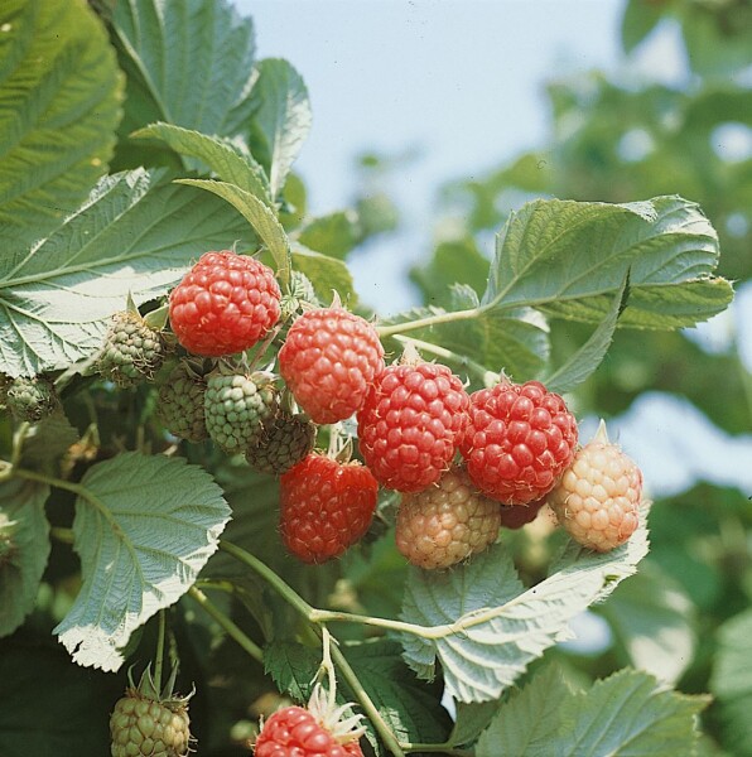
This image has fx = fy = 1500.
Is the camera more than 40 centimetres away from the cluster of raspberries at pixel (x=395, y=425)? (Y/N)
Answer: N
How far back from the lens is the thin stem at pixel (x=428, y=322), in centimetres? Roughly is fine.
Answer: 27 centimetres
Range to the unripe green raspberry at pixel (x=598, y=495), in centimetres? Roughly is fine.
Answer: 26 centimetres
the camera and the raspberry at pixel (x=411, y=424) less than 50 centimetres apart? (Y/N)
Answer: Y
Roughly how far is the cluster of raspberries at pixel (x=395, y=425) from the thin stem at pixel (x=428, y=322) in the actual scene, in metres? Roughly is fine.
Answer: 0.03 metres
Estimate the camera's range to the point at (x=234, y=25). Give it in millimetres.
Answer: 321 millimetres
